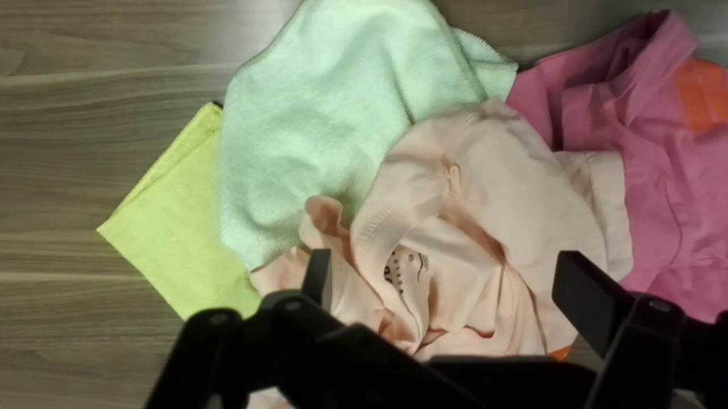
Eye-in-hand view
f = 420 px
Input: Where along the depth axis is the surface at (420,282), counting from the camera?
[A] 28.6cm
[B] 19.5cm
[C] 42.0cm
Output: A
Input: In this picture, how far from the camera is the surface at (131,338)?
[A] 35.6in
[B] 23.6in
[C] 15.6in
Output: C
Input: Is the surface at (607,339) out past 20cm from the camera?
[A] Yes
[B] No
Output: B
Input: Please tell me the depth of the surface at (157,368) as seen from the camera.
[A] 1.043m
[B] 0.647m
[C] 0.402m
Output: C
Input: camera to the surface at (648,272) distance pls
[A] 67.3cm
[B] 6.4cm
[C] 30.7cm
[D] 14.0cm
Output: C
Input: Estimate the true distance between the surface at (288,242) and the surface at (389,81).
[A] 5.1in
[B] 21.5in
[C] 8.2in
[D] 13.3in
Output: A
